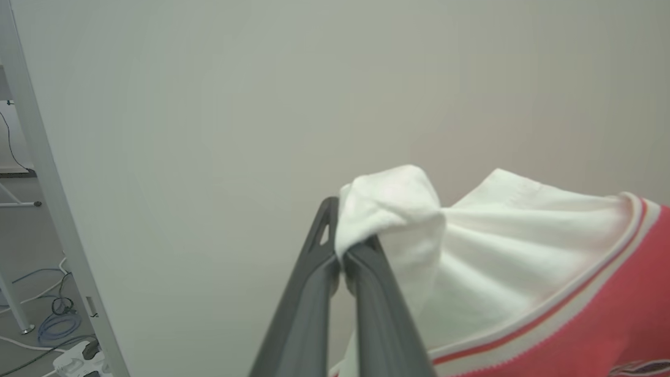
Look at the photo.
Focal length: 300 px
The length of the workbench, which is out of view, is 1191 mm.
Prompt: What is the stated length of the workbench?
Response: 1191 mm

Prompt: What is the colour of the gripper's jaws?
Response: Grey

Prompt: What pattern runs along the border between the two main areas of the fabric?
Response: Red and white stripes

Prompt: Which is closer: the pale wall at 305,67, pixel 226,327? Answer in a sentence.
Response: The pale wall at 305,67 is nearer.

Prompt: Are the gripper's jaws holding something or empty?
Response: Holding something

